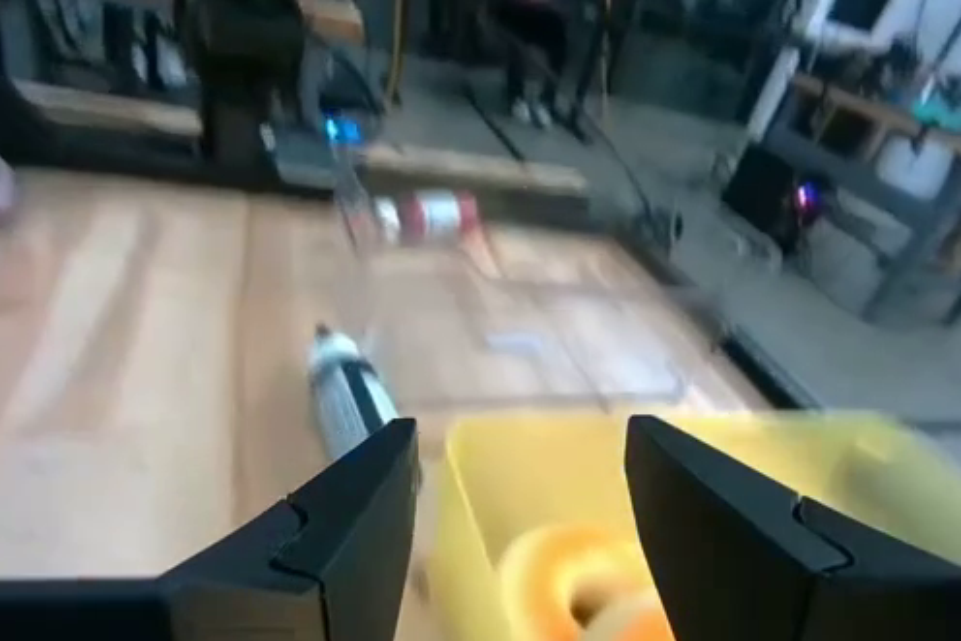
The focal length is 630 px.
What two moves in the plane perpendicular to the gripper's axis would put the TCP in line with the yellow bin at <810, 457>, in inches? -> The gripper should go 6.5 in to the right and 4.7 in down.
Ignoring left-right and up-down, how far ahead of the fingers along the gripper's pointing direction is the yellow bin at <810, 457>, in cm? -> 19.7 cm forward.
